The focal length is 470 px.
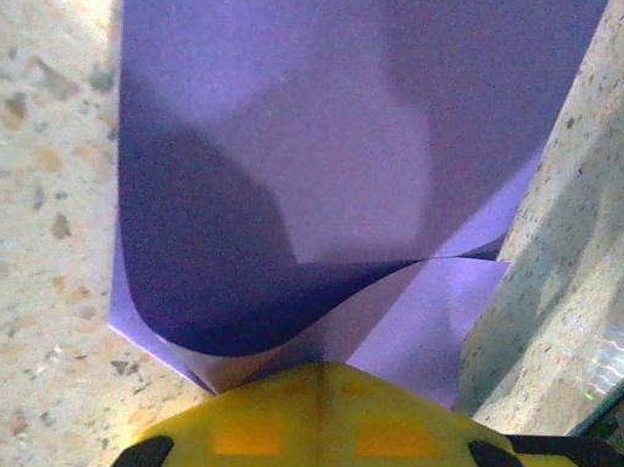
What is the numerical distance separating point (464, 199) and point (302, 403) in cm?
5.6

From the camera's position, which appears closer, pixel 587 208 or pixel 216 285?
pixel 216 285

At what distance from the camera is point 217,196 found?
6.3 cm

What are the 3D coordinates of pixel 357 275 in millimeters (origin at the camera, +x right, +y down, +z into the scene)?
(9, 8, 89)

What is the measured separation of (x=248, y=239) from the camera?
2.74 inches

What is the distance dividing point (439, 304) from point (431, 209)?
0.096 feet

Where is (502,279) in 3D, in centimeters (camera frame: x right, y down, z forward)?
(5.6, 1.3, 13.8)

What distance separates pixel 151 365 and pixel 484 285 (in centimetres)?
8.9

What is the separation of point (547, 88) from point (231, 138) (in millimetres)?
82

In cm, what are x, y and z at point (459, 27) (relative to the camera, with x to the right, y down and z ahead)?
(2.5, -3.5, 7.9)

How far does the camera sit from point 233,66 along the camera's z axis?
0.057 meters

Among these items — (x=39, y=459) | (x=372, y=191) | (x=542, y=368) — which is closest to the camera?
(x=39, y=459)

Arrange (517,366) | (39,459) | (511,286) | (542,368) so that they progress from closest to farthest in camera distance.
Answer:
1. (39,459)
2. (511,286)
3. (517,366)
4. (542,368)

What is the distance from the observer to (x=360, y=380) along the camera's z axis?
0.268ft

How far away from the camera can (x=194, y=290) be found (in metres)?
0.067

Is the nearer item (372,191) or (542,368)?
(372,191)

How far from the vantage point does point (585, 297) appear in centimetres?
20.5

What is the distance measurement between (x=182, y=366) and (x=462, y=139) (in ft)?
0.217

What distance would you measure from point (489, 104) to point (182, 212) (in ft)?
0.218

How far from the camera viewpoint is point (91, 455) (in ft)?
0.218

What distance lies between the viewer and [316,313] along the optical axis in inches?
3.39

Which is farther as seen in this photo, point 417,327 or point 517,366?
point 517,366

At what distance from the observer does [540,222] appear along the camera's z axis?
0.139 m
